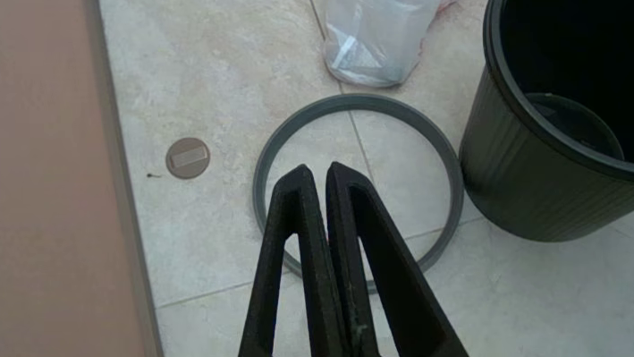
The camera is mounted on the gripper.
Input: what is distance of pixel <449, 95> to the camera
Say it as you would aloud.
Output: Eighty-five centimetres
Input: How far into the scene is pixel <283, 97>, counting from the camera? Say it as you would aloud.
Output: Eighty-five centimetres
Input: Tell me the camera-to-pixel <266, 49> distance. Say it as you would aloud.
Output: Eighty-nine centimetres
